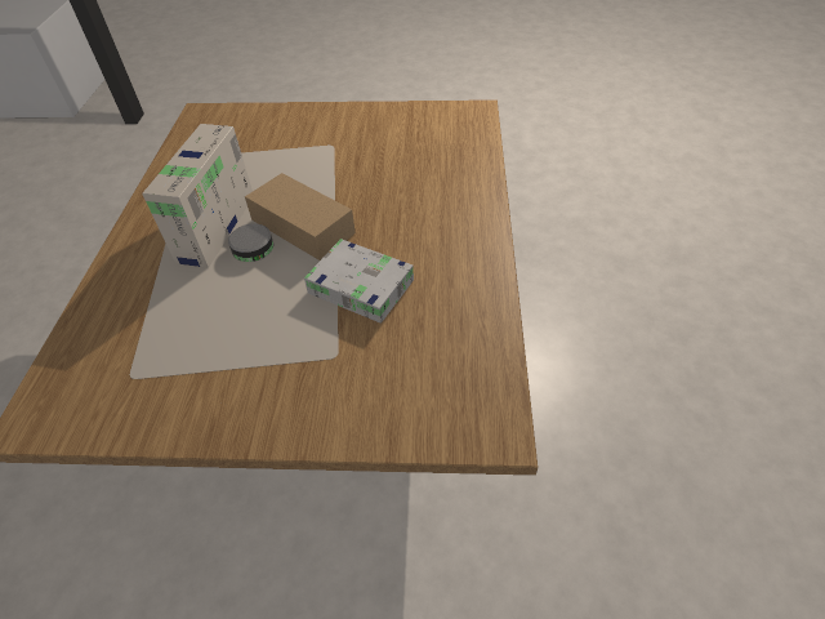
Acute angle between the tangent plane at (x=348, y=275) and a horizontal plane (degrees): 0
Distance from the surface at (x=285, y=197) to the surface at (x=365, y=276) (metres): 0.275
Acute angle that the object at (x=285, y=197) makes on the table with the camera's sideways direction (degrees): 39
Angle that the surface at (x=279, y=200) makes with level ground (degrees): 0
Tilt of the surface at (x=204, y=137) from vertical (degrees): 90
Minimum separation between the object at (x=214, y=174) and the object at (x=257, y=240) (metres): 0.024
